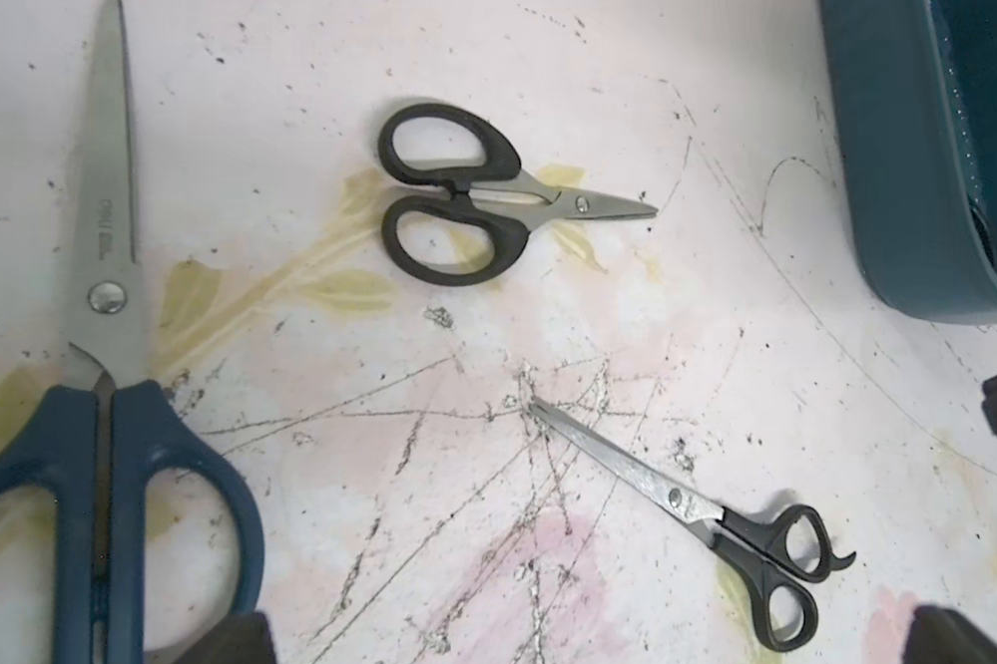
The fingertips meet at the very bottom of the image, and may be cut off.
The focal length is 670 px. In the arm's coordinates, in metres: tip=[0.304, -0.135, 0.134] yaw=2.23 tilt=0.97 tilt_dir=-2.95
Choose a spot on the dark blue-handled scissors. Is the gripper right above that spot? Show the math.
Dark blue-handled scissors: at (73, 455)
Where the gripper would land: (359, 596)
Offset right in the picture ≈ -0.072 m
Offset up in the picture ≈ 0.030 m
Picture right, in the arm's axes = (cos(yaw), sin(yaw)) = (cos(2.23), sin(2.23)) = (-0.612, 0.790)
Picture up, in the arm's axes = (-sin(yaw), cos(yaw)) = (-0.790, -0.612)
Move = offset right * picture right + offset up * picture up = -0.072 * (-0.612, 0.790) + 0.030 * (-0.790, -0.612) = (0.020, -0.075) m
New position = tip + move = (0.304, -0.135) + (0.020, -0.075) = (0.324, -0.210) m
Length of the move = sqrt(0.020^2 + (-0.075)^2) = 0.078 m
Lined up (within 0.02 m)? 0.078 >= 0.02, so no
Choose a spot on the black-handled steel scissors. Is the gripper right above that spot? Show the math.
Black-handled steel scissors: at (751, 542)
Where the gripper would land: (359, 596)
Offset right in the picture ≈ 0.150 m
Offset up in the picture ≈ 0.013 m
Picture right, in the arm's axes = (cos(yaw), sin(yaw)) = (cos(2.23), sin(2.23)) = (-0.612, 0.790)
Picture up, in the arm's axes = (-sin(yaw), cos(yaw)) = (-0.790, -0.612)
Move = offset right * picture right + offset up * picture up = 0.150 * (-0.612, 0.790) + 0.013 * (-0.790, -0.612) = (-0.102, 0.111) m
New position = tip + move = (0.304, -0.135) + (-0.102, 0.111) = (0.202, -0.024) m
Length of the move = sqrt((-0.102)^2 + 0.111^2) = 0.151 m
Lined up (within 0.02 m)? 0.151 >= 0.02, so no
